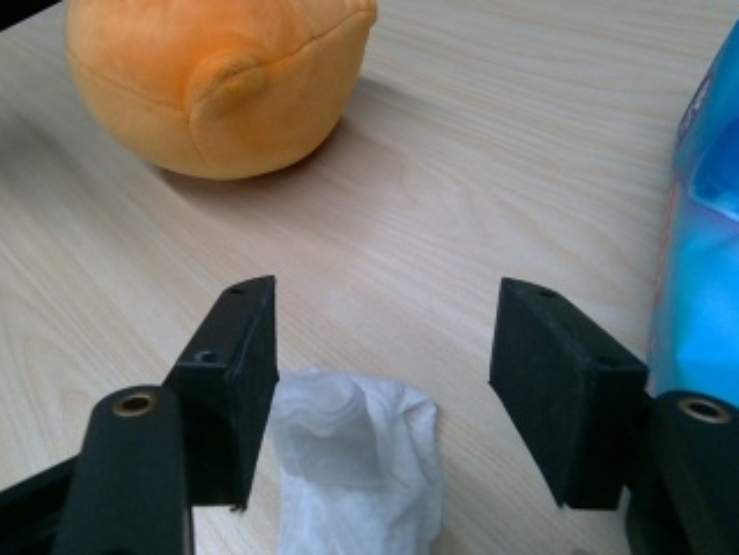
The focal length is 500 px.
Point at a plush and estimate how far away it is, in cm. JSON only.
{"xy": [215, 79], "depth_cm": 19.0}
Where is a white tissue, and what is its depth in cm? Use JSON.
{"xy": [352, 422], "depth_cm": 12.5}
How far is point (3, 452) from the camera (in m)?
0.192
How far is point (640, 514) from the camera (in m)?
0.067
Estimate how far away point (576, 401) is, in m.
0.073
